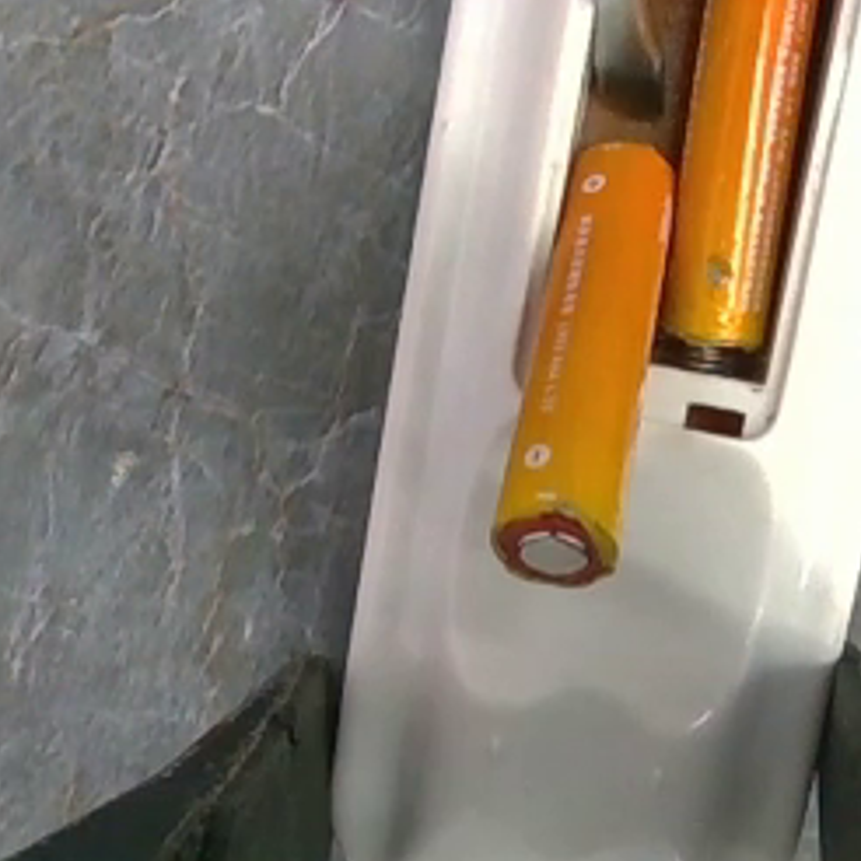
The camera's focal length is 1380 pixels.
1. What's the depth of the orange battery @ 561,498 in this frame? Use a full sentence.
Along the camera's viewing axis, the orange battery @ 561,498 is 10.5 cm out.
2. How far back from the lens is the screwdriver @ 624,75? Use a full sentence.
As far as I can tell, the screwdriver @ 624,75 is 12.4 cm from the camera.
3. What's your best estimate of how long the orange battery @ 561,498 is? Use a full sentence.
The longest visible dimension of the orange battery @ 561,498 is 4.0 cm.
